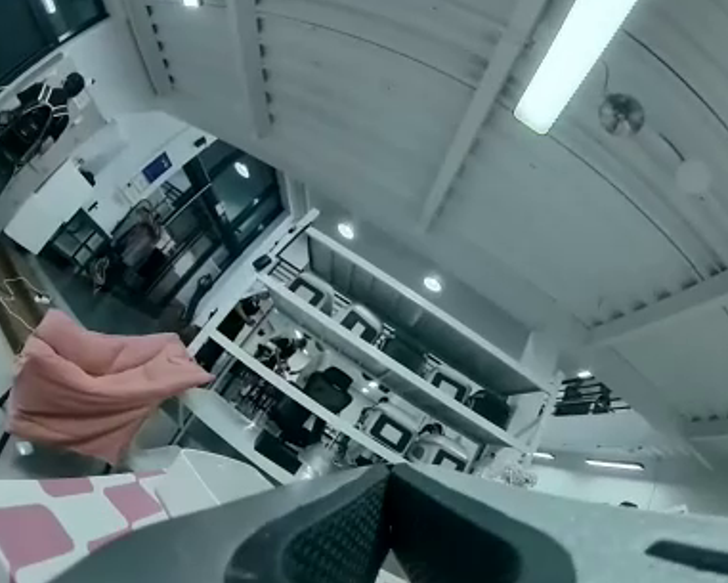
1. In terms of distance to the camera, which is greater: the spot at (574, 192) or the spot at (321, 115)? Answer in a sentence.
The spot at (321, 115) is more distant.
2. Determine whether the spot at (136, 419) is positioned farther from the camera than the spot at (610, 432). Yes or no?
No
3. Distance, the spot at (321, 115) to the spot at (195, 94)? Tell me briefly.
Close to 2.11 m.
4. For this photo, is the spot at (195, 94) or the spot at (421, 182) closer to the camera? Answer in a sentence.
That would be the spot at (421, 182).
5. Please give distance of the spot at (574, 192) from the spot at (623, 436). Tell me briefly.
4.81 m
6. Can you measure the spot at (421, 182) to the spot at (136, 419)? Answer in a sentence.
It comes to 2.54 m.
